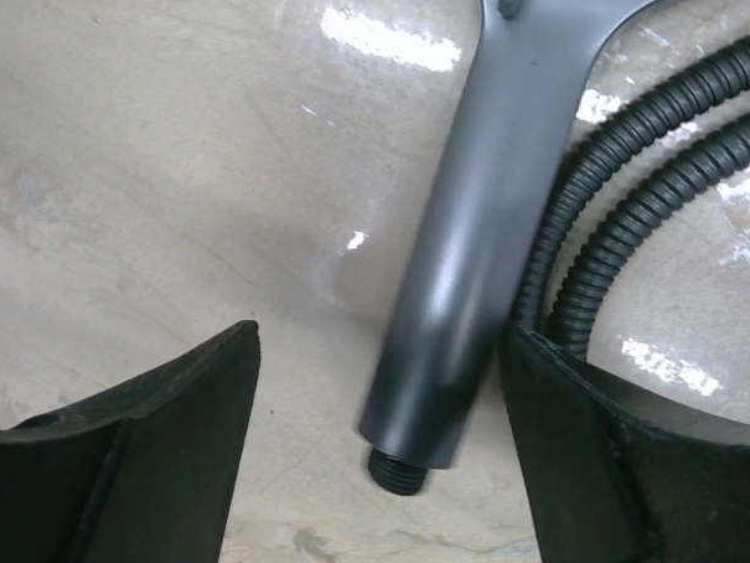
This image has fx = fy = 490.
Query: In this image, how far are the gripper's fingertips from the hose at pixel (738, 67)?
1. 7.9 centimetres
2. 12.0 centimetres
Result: 2.
